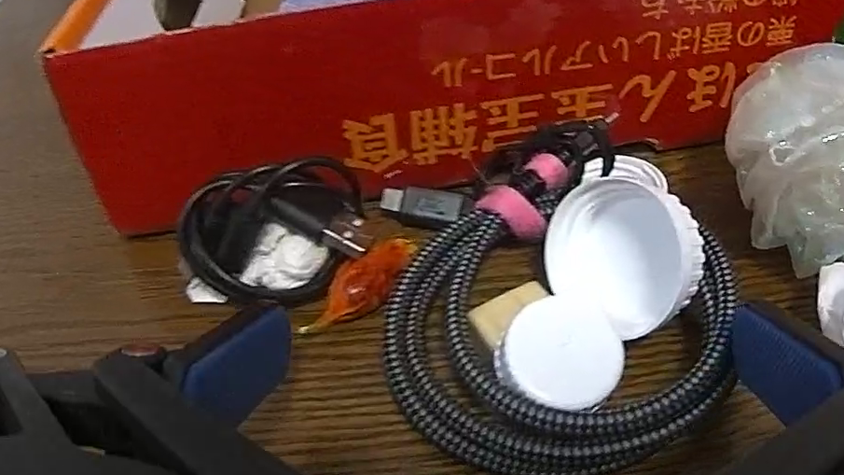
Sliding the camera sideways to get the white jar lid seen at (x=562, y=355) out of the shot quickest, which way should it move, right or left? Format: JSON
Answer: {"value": "left"}
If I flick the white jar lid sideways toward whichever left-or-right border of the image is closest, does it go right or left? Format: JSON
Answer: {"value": "right"}
